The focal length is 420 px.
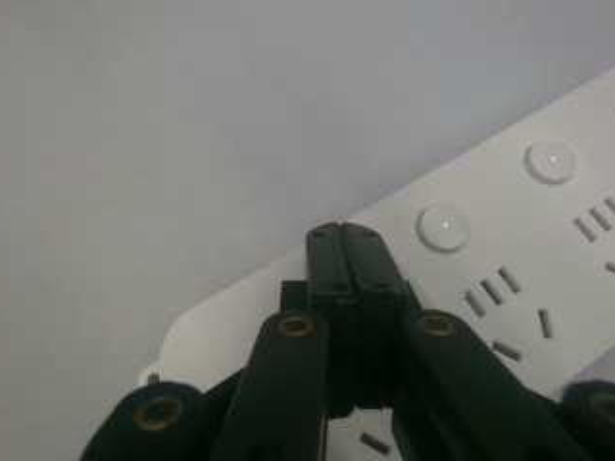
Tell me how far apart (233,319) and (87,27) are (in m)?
0.157

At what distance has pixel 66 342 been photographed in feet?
0.445

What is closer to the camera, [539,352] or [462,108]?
[539,352]

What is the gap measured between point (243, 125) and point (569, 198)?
4.68 inches

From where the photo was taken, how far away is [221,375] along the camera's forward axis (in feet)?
0.357

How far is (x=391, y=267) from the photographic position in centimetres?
8.3

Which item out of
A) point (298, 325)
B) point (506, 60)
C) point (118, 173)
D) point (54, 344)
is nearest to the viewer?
point (298, 325)

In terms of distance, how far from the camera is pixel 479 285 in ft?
0.396

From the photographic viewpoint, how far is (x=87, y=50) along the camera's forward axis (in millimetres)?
180

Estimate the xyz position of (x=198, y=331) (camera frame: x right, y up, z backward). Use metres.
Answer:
(-0.030, -0.028, -0.113)

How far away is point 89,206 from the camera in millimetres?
153

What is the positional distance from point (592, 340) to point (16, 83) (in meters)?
0.229

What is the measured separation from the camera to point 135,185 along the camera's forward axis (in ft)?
0.517

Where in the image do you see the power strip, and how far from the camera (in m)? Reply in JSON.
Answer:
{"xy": [560, 231], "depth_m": 0.128}

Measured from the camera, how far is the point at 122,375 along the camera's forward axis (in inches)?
5.24

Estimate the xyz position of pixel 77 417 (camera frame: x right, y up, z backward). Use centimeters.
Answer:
(-7.2, -5.9, -12.8)

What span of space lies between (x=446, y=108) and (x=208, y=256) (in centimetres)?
11.6

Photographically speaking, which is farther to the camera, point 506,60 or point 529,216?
point 506,60
